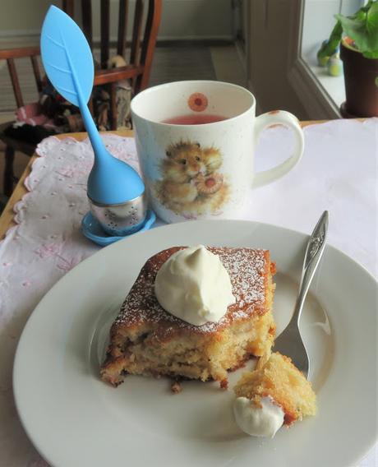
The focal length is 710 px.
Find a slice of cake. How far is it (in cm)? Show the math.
Position in the image: (186, 340)
Endpoints: (101, 368), (274, 289)
Size in pixels = √((274 − 101)² + (368 − 289)²) = 190 px
True size ≈ 10.7 cm
Depth = focal length × true size ÷ size in pixels = 710 × 10.7 ÷ 190 = 40.0 cm
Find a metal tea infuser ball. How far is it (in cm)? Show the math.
Position in the image: (77, 90)
Endpoints: (49, 9), (130, 233)
Size in pixels = √((130 − 49)² + (233 − 9)²) = 238 px
True size ≈ 15.9 cm
Depth = focal length × true size ÷ size in pixels = 710 × 15.9 ÷ 238 = 47.4 cm
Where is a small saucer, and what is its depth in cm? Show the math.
Position in the image: (102, 235)
Endpoints: (83, 232), (153, 223)
Size in pixels = √((153 − 83)² + (232 − 223)²) = 71 px
True size ≈ 5.0 cm
Depth = focal length × true size ÷ size in pixels = 710 × 5.0 ÷ 71 = 50.0 cm
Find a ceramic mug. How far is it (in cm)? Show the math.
Position in the image: (204, 148)
Endpoints: (136, 145), (302, 151)
Size in pixels = √((302 − 136)² + (151 − 145)²) = 166 px
True size ≈ 11.4 cm
Depth = focal length × true size ÷ size in pixels = 710 × 11.4 ÷ 166 = 48.8 cm
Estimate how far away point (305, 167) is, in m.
0.57
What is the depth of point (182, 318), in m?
0.39
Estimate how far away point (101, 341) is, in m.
0.41
